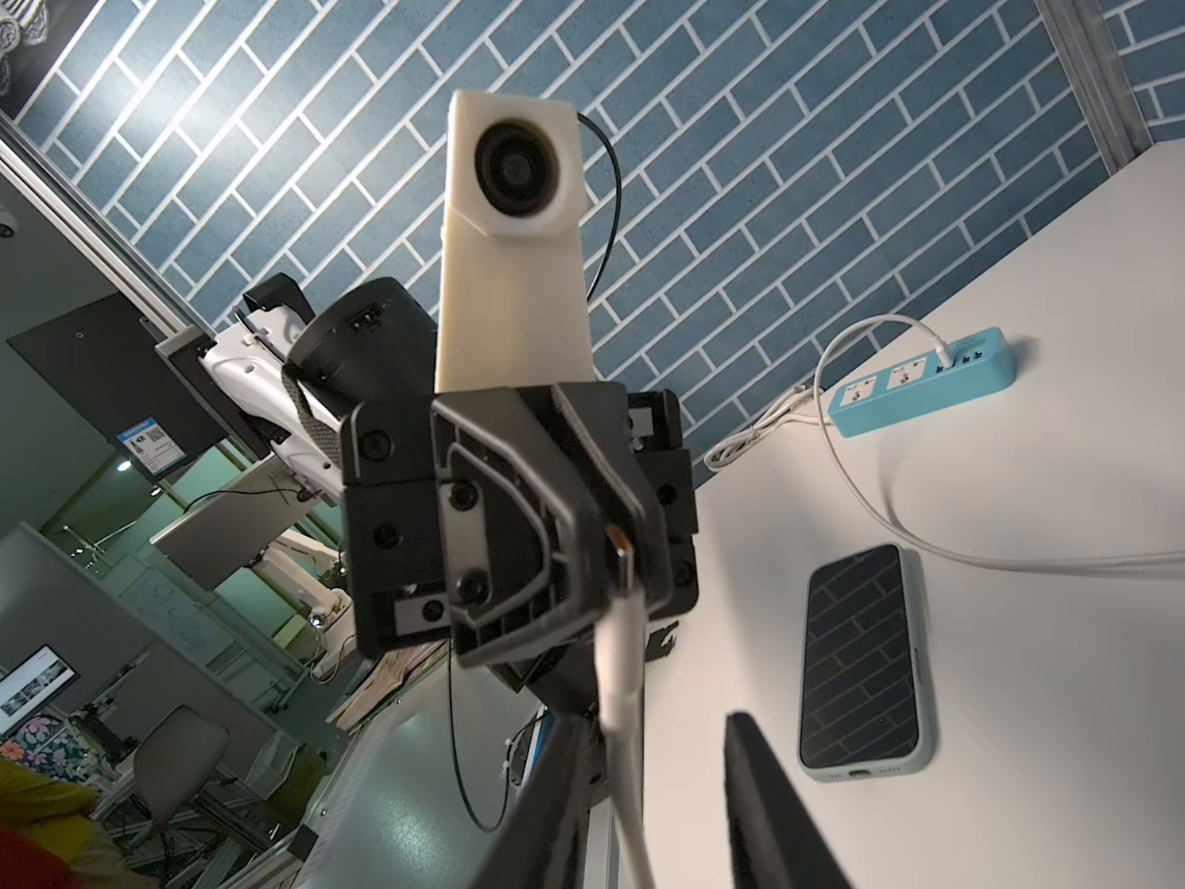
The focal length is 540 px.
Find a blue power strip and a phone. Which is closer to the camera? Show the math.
Blue power strip: at (917, 386), depth ~ 47.3 cm
Phone: at (865, 712), depth ~ 29.4 cm
Comparison: 29.4 < 47.3
Answer: phone
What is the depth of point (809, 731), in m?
0.307
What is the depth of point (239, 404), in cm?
42.0
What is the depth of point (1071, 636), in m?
0.264
